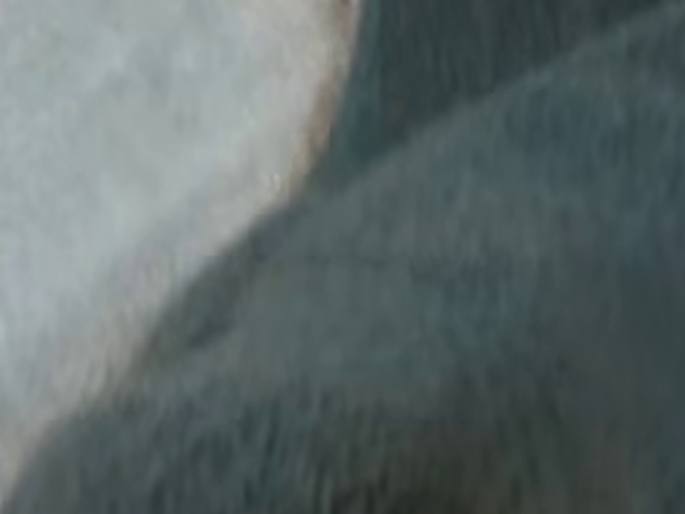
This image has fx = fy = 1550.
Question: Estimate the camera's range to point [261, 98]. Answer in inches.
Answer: Somewhere near 16.1 in.

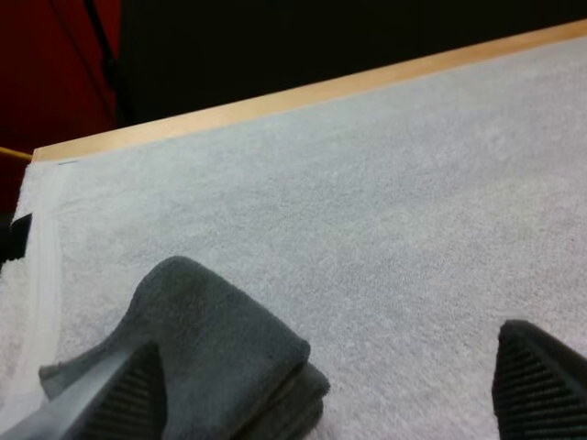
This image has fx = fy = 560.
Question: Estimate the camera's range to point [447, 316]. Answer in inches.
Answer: Somewhere near 17.8 in.

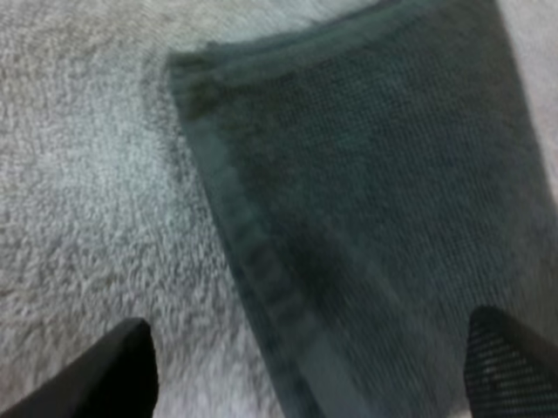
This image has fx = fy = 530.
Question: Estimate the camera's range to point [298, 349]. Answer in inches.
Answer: Somewhere near 7.6 in.

